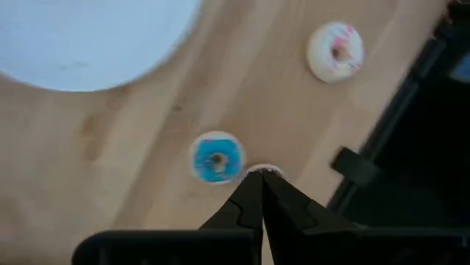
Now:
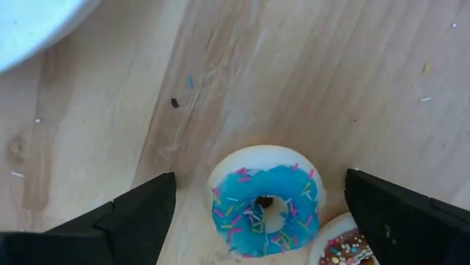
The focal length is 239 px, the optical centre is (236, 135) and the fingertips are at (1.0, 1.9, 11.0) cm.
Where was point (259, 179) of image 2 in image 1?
[214, 144]
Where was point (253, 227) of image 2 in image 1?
[209, 169]
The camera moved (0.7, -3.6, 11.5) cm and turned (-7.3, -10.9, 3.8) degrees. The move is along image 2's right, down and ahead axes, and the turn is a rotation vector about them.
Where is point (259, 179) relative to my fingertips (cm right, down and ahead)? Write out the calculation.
In image 1: (214, 144)
Lens distortion: small
Without the rotation = (214, 144) rotated by (7.3, 10.9, -3.8) degrees = (259, 113)
Disparity in y = 113 - 179 = -66 px
Pixels from centre = 113 - 135 = -22 px
Depth = (focal length * move down - pixels from centre * move ahead) / disparity = (239 * (-3.6) - (-22) * 11.5) / (-66) = (-860.4 - (-253)) / (-66) = -607.4 / (-66) = 9.2 cm
Right of the camera = (x - centre x) * depth / focal length = (259 - 236) * 9.2 / 239 = 0.9 cm
Down from the camera = (y - centre y) * depth / focal length = (179 - 135) * 9.2 / 239 = 1.7 cm
From the fingertips = (right, down, depth) - fingertips = (0.9, 1.7, 9.2) - (1.0, 1.9, 11.0) = (-0.1, -0.2, -1.8) cm
Between the fingers? yes
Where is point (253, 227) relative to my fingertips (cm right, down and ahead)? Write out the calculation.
In image 1: (209, 169)
Lens distortion: small
Without the rotation = (209, 169) rotated by (7.3, 10.9, -3.8) degrees = (256, 138)
Disparity in y = 138 - 227 = -89 px
Pixels from centre = 138 - 135 = 3 px
Depth = (focal length * move down - pixels from centre * move ahead) / disparity = (239 * (-3.6) - 3 * 11.5) / (-89) = (-860.4 - 34.5) / (-89) = -894.9 / (-89) = 10.1 cm
Right of the camera = (x - centre x) * depth / focal length = (253 - 236) * 10.1 / 239 = 0.7 cm
Down from the camera = (y - centre y) * depth / focal length = (227 - 135) * 10.1 / 239 = 3.9 cm
From the fingertips = (right, down, depth) - fingertips = (0.7, 3.9, 10.1) - (1.0, 1.9, 11.0) = (-0.3, 2.0, -0.9) cm
Between the fingers? maybe
